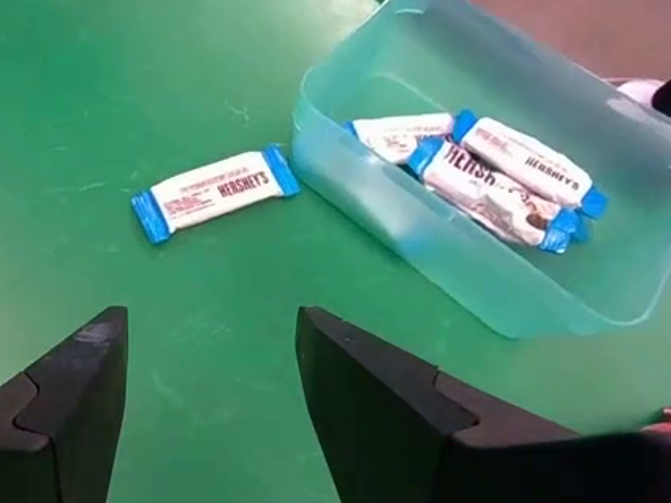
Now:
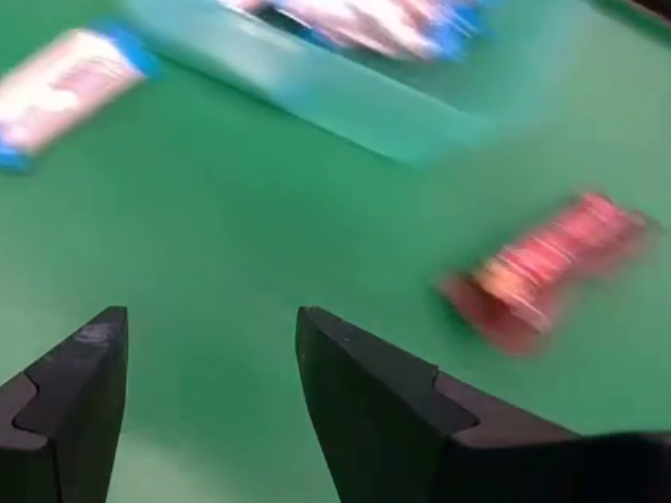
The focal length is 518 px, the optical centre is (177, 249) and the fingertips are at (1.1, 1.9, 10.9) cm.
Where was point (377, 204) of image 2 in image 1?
[470, 362]
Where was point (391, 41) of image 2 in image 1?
[509, 229]
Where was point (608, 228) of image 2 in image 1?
out of view
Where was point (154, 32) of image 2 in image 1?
[311, 165]
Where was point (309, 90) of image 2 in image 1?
[436, 248]
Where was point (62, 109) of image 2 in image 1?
[211, 204]
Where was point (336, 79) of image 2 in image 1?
[465, 243]
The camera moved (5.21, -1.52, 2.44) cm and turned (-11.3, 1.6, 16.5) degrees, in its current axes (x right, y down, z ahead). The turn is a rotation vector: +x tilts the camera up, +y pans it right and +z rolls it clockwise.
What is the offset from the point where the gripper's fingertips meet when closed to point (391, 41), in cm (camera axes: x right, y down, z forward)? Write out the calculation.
In image 1: (509, 229)
Lens distortion: small
With the camera's turn undone = (509, 229) rotated by (11.3, -1.6, -16.5) degrees = (469, 32)
Shift in x = 469 - 391 = 78 px
Pixels from centre = 469 - 177 = 292 px
Depth = (focal length × move right - pixels from centre × move ahead) / shift = (518 × 5.21 - 292 × 2.44) / 78 = (2698.78 - 712.48) / 78 = 1986.3 / 78 = 25.5 cm
Right of the camera ≈ 10.7 cm
Down from the camera ≈ -10.3 cm
Offset = (right, down, depth) - fingertips = (10.7, -10.3, 25.5) - (1.1, 1.9, 10.9) = (9.6, -12.2, 14.6) cm
Between the fingers? no
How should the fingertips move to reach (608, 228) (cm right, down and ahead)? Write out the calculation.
In image 1: out of view, so can't triangulate
Estimated depth ≈ 21.7 cm
Right of the camera ≈ 18.3 cm
Down from the camera ≈ -0.9 cm
Offset = (right, down, depth) - fingertips = (18.3, -0.9, 21.7) - (1.1, 1.9, 10.9) = (17.2, -2.8, 10.8) cm
Between the fingers? no
